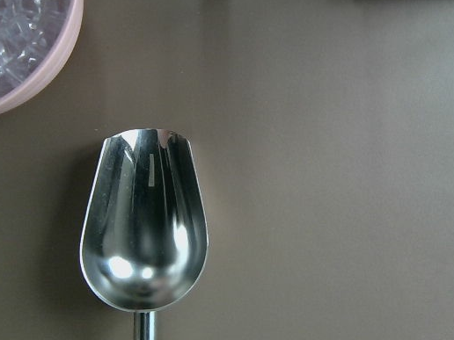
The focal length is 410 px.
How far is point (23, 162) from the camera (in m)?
0.35
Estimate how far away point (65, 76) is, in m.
0.35
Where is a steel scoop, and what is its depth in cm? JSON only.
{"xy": [144, 227], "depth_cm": 33.3}
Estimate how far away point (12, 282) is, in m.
0.34
